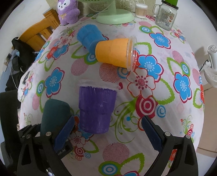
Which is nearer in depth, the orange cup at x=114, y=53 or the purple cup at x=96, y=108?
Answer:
purple cup
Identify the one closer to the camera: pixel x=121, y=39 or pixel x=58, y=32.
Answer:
pixel x=121, y=39
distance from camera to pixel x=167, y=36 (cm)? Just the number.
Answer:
20
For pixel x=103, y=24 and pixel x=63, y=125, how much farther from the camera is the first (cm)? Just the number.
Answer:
17
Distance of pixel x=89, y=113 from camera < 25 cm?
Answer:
Yes.
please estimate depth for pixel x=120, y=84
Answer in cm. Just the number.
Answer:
18
